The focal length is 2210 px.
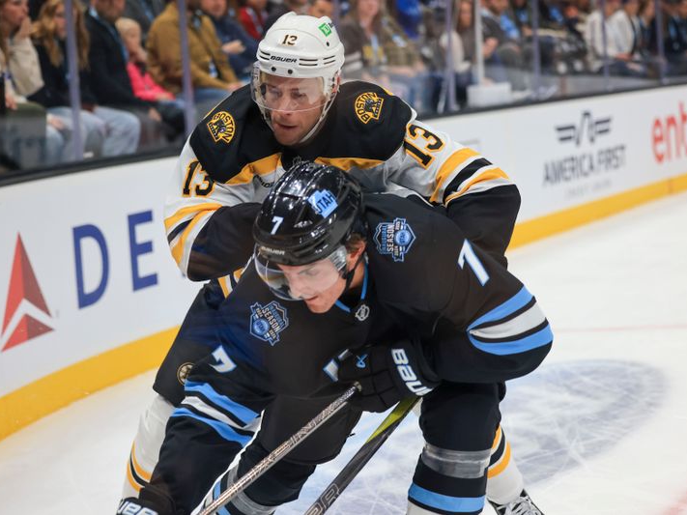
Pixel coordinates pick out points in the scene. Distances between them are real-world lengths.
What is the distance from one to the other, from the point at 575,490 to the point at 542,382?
2.05 m

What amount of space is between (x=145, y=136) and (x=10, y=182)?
6.58 feet

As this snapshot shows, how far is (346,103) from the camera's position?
5219 mm

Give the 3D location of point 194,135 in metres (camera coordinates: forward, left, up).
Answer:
(5.20, 0.35, 0.29)

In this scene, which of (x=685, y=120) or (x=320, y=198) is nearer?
(x=320, y=198)

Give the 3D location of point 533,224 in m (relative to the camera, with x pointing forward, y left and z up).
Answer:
(14.05, -1.21, 0.21)

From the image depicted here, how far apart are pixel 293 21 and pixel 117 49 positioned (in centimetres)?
449

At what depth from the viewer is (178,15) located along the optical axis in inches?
405

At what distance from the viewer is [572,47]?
15.9 m

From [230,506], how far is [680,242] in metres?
8.73

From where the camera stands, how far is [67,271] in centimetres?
821

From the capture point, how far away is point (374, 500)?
6.32 meters

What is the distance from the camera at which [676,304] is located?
10.4 metres

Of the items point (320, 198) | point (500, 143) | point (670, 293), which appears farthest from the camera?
point (500, 143)

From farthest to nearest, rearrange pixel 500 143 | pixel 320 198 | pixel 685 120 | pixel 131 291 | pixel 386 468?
pixel 685 120 → pixel 500 143 → pixel 131 291 → pixel 386 468 → pixel 320 198

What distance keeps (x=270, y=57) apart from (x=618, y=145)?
36.3 ft

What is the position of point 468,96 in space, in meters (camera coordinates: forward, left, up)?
(13.76, -0.78, 1.00)

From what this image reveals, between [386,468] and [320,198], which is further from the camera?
[386,468]

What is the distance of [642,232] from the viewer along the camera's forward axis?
14.3 m

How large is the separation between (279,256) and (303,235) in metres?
0.07

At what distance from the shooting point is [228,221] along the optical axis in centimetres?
482

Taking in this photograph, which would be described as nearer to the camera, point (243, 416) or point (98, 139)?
point (243, 416)

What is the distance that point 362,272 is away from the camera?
414cm
